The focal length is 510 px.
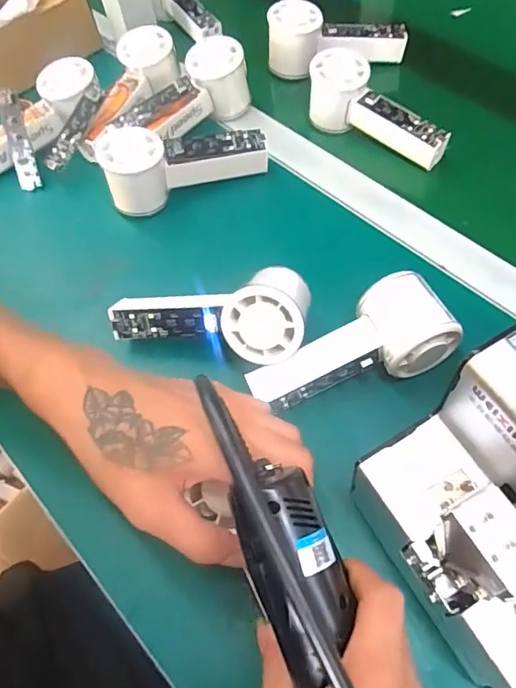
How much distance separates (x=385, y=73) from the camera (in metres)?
0.584

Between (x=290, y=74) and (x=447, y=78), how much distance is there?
184 mm

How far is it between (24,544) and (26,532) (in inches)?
0.56

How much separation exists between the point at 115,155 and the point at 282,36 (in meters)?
0.239

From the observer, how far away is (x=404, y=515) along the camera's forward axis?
0.260 m

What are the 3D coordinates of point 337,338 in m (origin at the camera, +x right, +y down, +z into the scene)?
(0.058, -0.004, 0.372)

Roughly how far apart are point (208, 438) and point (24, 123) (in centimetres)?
43.7

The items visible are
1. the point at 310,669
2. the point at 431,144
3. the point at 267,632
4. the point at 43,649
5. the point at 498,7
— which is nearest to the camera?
the point at 310,669

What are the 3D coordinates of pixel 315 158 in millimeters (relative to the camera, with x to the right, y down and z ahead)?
(58, -185, 511)

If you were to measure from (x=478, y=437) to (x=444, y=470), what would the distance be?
2.6cm

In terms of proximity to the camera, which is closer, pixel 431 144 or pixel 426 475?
pixel 426 475

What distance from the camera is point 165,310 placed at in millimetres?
385

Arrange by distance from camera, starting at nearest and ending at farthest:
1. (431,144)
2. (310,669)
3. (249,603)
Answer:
(310,669) → (249,603) → (431,144)

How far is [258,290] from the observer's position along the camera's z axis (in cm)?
34.2

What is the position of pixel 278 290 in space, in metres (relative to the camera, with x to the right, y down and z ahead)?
(0.014, -0.035, 0.339)

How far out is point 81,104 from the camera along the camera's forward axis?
19.91 inches

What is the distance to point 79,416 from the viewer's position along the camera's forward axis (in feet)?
0.868

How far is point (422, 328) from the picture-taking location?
0.372 meters

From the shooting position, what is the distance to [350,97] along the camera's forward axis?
49.0cm

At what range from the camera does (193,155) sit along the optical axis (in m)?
0.465

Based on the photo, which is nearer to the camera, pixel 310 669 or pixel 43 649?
pixel 310 669

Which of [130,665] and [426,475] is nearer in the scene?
[426,475]

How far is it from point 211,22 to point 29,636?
0.647 meters
